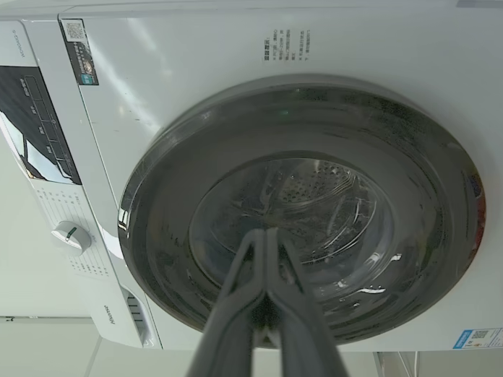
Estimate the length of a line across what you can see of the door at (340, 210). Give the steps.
Real size ≈ 44.0 cm
Edges: (125, 190), (484, 224)
Size in the image = sqrt((484 - 125)^2 + (224 - 190)^2) = 361 px
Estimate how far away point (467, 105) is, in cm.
39.5
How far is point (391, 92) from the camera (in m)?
0.368
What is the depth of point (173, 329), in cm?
67.2
